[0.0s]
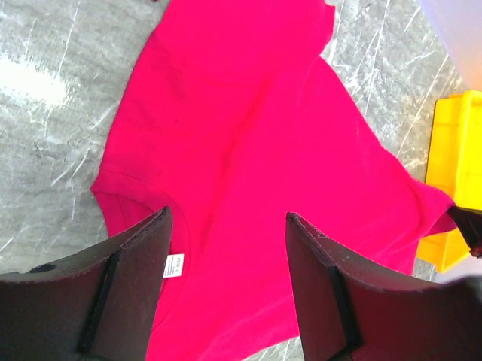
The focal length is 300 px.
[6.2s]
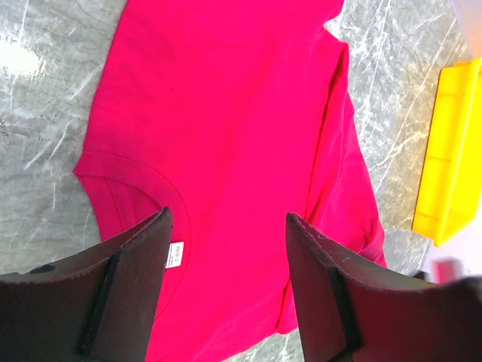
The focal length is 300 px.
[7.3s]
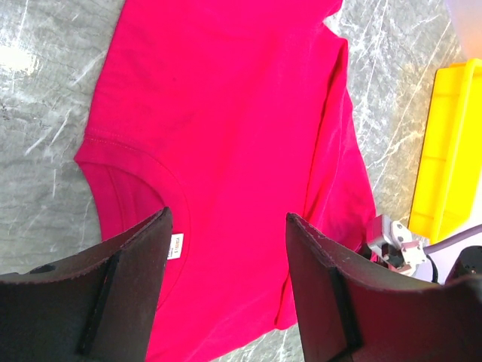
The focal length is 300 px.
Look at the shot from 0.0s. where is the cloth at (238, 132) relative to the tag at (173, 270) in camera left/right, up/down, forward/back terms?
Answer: 0.067 m to the right, 0.146 m up and 0.014 m forward
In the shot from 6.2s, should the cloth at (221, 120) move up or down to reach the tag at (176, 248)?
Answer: down
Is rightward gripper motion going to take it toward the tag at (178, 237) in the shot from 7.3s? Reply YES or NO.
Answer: NO
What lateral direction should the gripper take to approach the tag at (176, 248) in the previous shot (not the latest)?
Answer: left
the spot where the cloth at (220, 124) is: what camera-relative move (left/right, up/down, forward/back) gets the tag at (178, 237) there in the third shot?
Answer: 0.039 m to the right, 0.106 m up and 0.001 m forward
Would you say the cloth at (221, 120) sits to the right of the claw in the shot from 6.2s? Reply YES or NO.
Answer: NO
